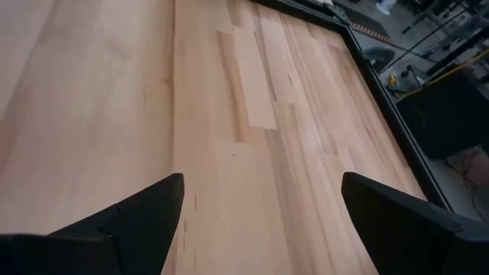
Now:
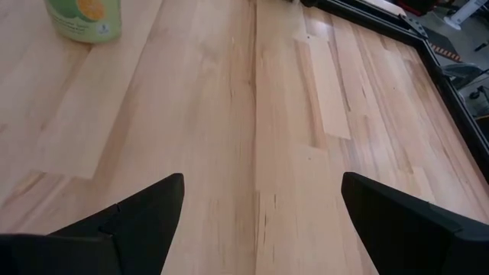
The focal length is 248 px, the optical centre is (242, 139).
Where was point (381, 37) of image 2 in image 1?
[308, 25]
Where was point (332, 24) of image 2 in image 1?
[259, 13]
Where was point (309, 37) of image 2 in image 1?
[233, 28]
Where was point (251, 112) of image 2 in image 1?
[169, 112]
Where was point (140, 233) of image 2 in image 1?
on the gripper
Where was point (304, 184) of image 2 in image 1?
[228, 181]
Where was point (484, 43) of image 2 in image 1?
[409, 26]
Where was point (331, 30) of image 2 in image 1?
[257, 20]
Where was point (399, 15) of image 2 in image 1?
[324, 3]
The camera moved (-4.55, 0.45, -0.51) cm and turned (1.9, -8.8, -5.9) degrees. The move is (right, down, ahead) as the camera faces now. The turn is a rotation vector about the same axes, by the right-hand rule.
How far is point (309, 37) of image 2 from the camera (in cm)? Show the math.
Match in image 1: (233, 28)
Lens distortion: small
Corrected for the turn = (233, 28) rotated by (-1.9, 8.8, 5.9) degrees = (282, 38)
Parallax in x = 282 - 309 = -27 px
Pixels from centre = 282 - 242 = 40 px
Depth = (focal length * move right - pixels from centre * move ahead) / parallax = (248 * (-4.55) - 40 * (-0.51)) / (-27) = (-1128.4 - (-20.4)) / (-27) = -1108 / (-27) = 41.0 cm
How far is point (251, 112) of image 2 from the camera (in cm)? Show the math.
Match in image 1: (169, 112)
Lens distortion: small
Corrected for the turn = (169, 112) rotated by (-1.9, 8.8, 5.9) degrees = (212, 116)
Parallax in x = 212 - 251 = -39 px
Pixels from centre = 212 - 242 = -30 px
Depth = (focal length * move right - pixels from centre * move ahead) / parallax = (248 * (-4.55) - (-30) * (-0.51)) / (-39) = (-1128.4 - 15.3) / (-39) = -1143.7 / (-39) = 29.3 cm
